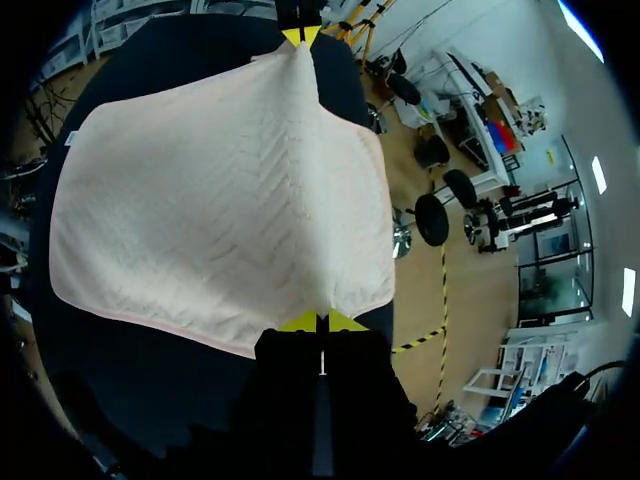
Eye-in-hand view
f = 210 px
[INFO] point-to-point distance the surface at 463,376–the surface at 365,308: 97.4 inches
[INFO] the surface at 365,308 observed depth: 12.5 inches
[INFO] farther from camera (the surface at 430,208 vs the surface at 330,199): The surface at 430,208
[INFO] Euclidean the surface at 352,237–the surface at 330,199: 2.7 inches
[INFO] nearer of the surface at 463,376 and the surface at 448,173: The surface at 448,173
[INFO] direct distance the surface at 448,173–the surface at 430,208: 9.1 inches
